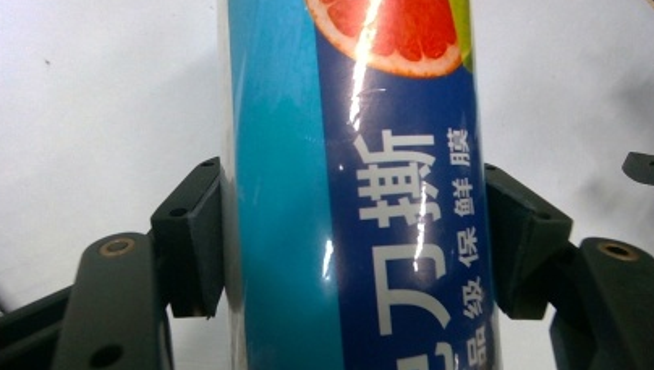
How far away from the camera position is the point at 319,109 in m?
0.07

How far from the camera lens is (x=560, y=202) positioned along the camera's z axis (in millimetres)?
230

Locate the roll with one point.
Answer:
[352,141]

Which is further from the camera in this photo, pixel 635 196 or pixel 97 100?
pixel 635 196

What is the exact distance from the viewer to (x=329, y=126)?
6.8 cm

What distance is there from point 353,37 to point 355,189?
0.03m

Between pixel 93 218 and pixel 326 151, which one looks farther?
pixel 93 218

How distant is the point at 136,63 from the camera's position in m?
0.19

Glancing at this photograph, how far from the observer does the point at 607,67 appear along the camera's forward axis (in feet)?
0.84

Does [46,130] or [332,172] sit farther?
[46,130]

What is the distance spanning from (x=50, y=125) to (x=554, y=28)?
32.4 cm

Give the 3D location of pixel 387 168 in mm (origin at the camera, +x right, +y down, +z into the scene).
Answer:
(12, -3, 68)

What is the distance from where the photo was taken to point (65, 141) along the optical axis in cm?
17.9

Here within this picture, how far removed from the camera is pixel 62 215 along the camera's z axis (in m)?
0.17

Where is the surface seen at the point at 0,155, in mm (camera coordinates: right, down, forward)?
(-163, -15, 172)

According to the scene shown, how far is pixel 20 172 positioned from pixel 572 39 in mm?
353

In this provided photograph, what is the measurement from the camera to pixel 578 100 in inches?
9.69

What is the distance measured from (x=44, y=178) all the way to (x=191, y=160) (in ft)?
0.23
